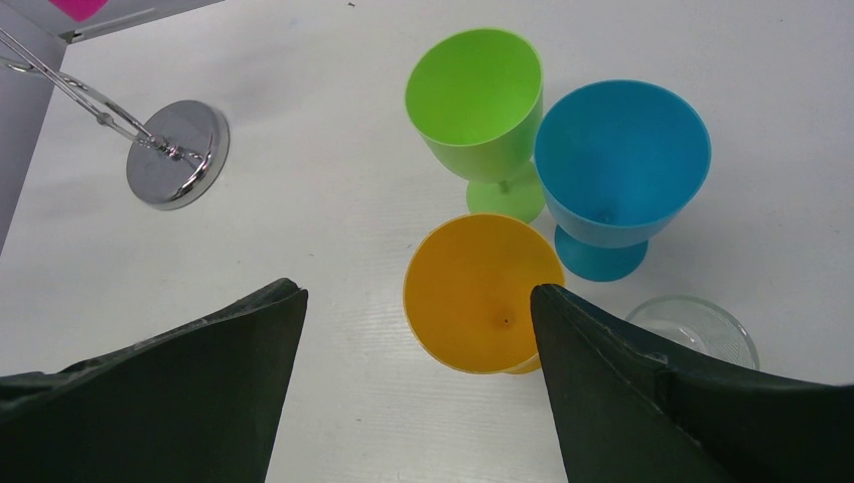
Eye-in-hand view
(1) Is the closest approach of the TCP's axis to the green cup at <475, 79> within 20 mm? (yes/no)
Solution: no
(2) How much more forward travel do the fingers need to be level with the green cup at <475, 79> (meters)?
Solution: around 0.192 m
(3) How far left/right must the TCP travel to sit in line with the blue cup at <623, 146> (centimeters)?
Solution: 12.9 cm to the right
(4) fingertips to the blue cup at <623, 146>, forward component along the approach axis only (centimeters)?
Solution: around 14.0 cm
